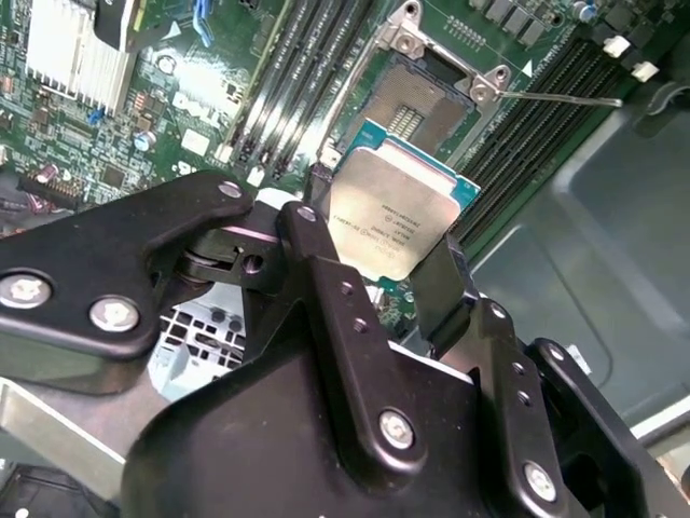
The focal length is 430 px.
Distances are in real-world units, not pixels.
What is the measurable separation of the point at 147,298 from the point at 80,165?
22.7 centimetres

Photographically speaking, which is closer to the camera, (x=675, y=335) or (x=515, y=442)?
(x=515, y=442)

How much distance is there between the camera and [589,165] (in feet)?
0.76

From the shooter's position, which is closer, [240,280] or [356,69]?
[240,280]

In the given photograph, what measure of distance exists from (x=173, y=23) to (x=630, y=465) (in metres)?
0.22

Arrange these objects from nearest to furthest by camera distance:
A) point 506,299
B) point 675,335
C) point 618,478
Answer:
1. point 618,478
2. point 675,335
3. point 506,299

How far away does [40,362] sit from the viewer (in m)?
0.06

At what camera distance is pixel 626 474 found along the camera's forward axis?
8.6cm

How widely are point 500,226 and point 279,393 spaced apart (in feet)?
0.76

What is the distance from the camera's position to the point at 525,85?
0.714 ft

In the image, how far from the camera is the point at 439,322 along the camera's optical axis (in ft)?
0.43

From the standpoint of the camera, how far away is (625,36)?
0.20 metres

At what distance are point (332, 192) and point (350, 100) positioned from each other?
0.338 ft

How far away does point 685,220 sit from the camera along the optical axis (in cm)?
17.0

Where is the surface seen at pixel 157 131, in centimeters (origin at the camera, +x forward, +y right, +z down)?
(23.5, -10.3, -7.0)

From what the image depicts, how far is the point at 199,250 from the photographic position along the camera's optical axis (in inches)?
3.95

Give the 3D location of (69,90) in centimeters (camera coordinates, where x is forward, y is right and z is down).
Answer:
(21.8, -14.2, -8.6)
